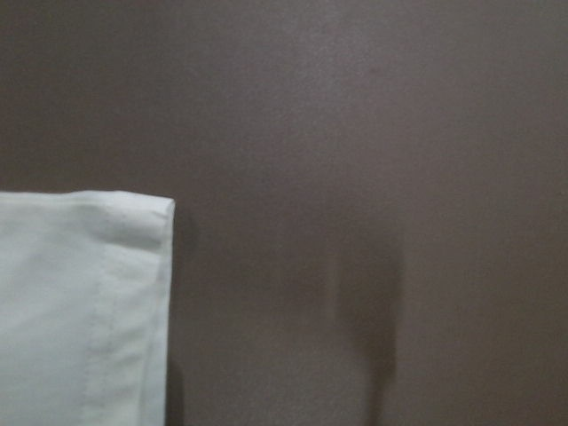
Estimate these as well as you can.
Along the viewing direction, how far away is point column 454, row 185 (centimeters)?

About 17.8 centimeters

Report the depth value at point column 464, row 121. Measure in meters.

About 0.180 meters

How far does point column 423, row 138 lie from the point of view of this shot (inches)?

About 6.9 inches

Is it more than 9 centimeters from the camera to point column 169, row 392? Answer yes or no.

Yes

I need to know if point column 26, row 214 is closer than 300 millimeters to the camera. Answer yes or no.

Yes

